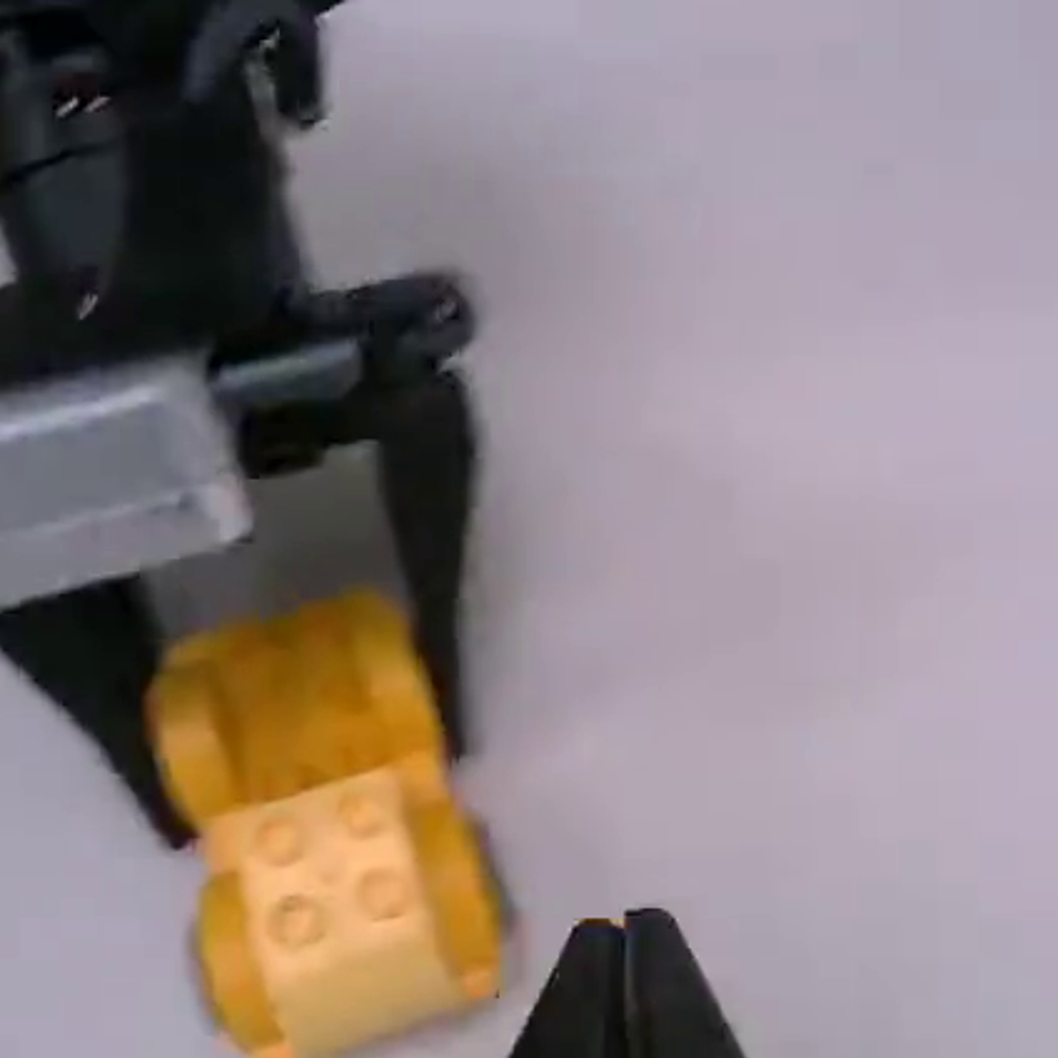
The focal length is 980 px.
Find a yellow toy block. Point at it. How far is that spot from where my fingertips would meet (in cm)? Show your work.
Where the fingertips would meet: at (629, 969), depth ≈ 9.5 cm
Yellow toy block: at (350, 929), depth ≈ 18.3 cm
Ahead = object depth - fingertip depth = 18.3 - 9.5 = 8.8 cm
Right of the fingertips ≈ -5.2 cm
Down from the fingertips ≈ 2.5 cm
Distance = √(ahead² + right² + down²) = √(8.8² + (-5.2)² + 2.5²) = 10.5 cm
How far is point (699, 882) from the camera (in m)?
0.231
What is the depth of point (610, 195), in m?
0.310
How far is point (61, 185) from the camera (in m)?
0.169
